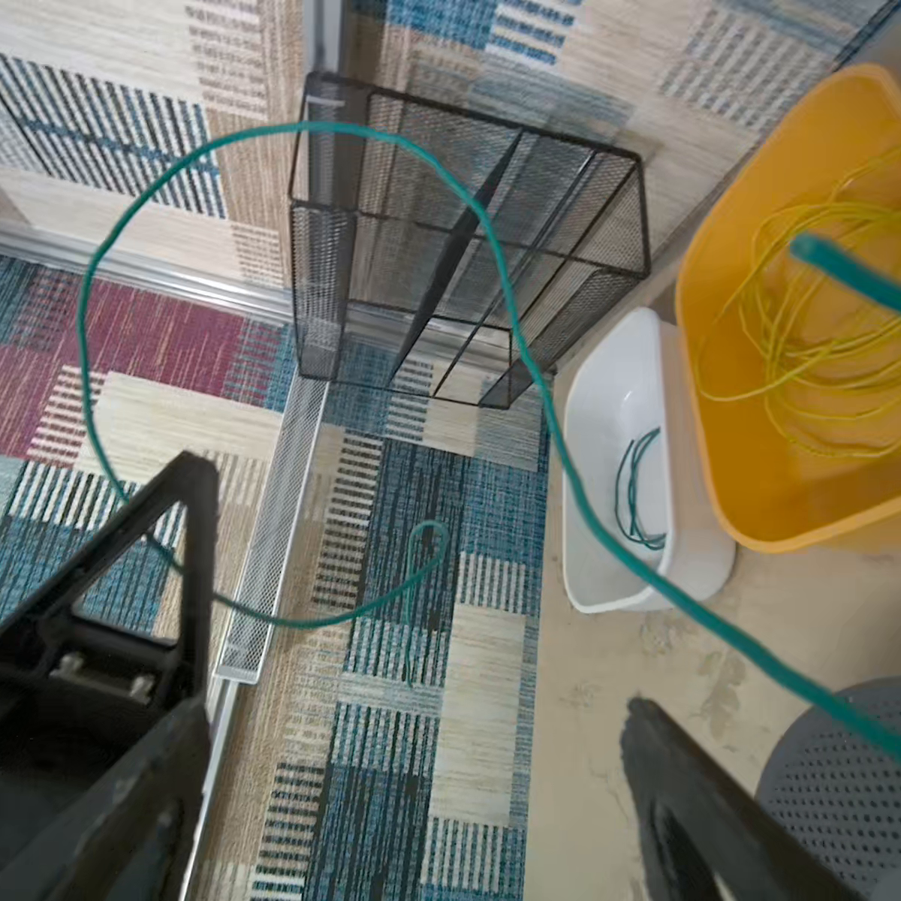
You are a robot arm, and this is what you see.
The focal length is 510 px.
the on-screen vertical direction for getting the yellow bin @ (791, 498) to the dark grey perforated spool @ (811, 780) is down
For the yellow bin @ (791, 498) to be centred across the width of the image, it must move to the left.
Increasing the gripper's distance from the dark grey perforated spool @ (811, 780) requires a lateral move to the left.
